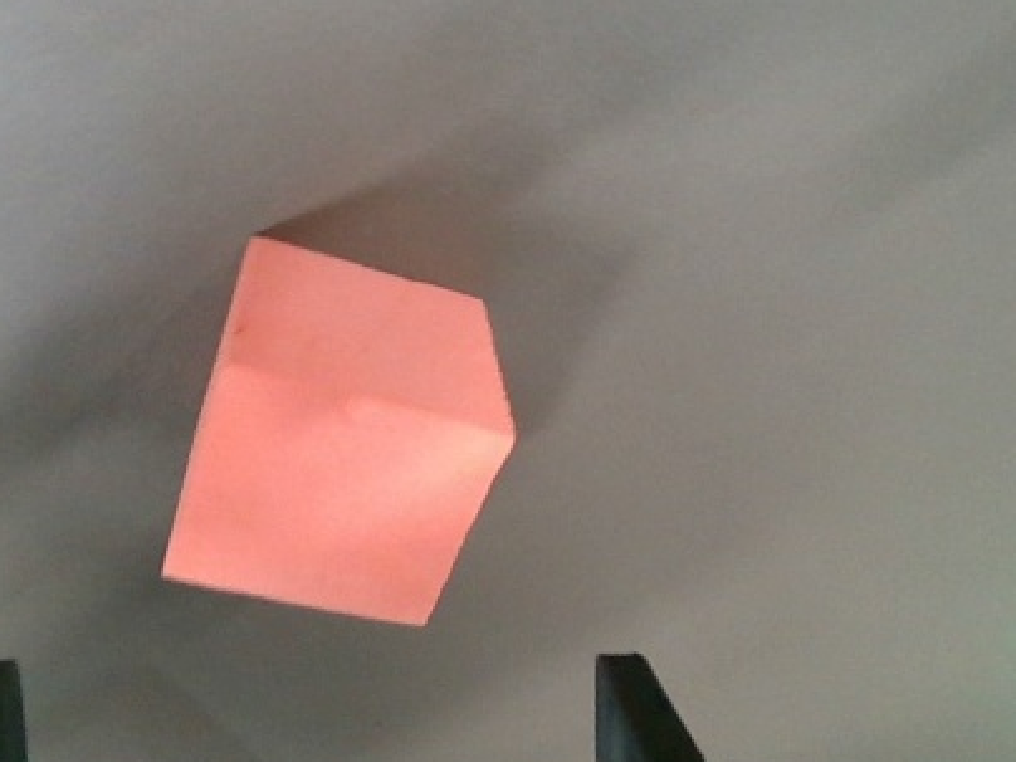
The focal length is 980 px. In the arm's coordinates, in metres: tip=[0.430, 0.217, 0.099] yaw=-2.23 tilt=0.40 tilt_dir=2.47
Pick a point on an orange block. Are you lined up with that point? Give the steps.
Orange block: at (340, 458)
Where the gripper would land: (322, 536)
Error right in the picture ≈ 0.003 m
Error up in the picture ≈ 0.019 m
Picture right, in the arm's axes = (cos(yaw), sin(yaw)) = (cos(-2.23), sin(-2.23)) = (-0.612, -0.790)
Picture up, in the arm's axes = (-sin(yaw), cos(yaw)) = (0.790, -0.612)
Move = error right × picture right + error up × picture up = 0.003 × (-0.612, -0.790) + 0.019 × (0.790, -0.612) = (0.013, -0.014) m
Target = tip + move = (0.430, 0.217) + (0.013, -0.014) = (0.443, 0.203) m
Length of the move = √(0.013² + (-0.014)²) = 0.019 m
Lined up (within 0.02 m)? 0.019 < 0.02, so yes
